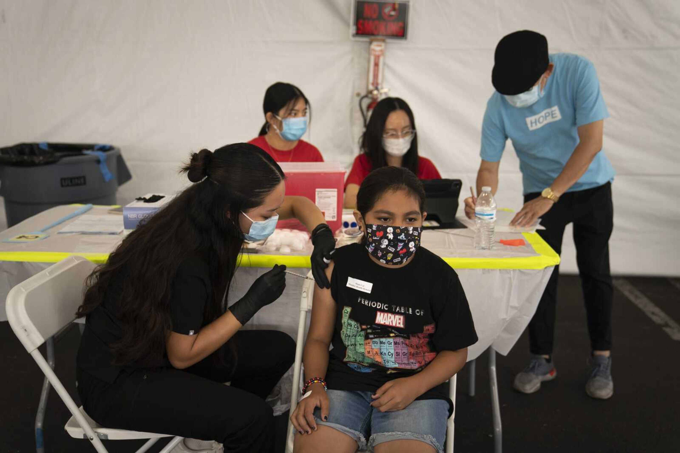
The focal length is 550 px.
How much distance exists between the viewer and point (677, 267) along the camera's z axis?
389cm

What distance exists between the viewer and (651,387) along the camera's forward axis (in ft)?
8.26

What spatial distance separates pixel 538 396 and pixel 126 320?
5.99 feet

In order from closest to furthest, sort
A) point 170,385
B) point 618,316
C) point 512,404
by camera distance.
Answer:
point 170,385 → point 512,404 → point 618,316

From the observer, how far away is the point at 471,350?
2.06 metres

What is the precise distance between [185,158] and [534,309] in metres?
2.60

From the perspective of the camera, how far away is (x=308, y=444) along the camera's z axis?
142 cm

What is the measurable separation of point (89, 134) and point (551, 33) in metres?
3.11

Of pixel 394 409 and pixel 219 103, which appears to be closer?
pixel 394 409

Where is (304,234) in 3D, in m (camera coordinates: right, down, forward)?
(-0.14, 0.03, 2.13)

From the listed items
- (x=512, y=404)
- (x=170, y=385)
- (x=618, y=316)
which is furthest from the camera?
(x=618, y=316)

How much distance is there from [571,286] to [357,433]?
2713 mm

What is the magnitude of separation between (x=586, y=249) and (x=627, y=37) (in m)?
1.77

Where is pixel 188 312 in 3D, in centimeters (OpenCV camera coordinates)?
(-39, 22, 143)

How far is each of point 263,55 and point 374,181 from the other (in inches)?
89.2

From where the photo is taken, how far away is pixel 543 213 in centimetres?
237

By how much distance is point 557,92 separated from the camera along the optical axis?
233cm

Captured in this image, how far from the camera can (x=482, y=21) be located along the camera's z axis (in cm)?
350

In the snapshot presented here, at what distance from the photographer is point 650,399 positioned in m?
2.42

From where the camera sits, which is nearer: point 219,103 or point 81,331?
point 81,331

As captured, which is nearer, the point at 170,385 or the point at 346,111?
the point at 170,385

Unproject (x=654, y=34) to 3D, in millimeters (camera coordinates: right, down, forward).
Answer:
(1967, -1198, 3467)

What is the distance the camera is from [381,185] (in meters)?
1.64
